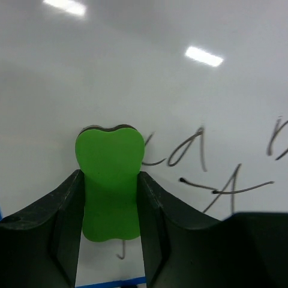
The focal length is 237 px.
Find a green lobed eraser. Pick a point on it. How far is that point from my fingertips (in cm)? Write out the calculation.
Where the fingertips would meet: at (107, 173), depth ≈ 14.9 cm
Green lobed eraser: at (108, 157), depth ≈ 13.4 cm
Ahead = object depth − fingertip depth = 13.4 − 14.9 = -1.5 cm
Right of the fingertips ≈ 0.1 cm
Down from the fingertips ≈ -1.1 cm
Straight-line distance = √(ahead² + right² + down²) = √((-1.5)² + 0.1² + (-1.1)²) = 1.9 cm
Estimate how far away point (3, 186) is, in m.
0.154
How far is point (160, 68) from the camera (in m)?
0.138
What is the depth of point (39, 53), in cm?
13.4
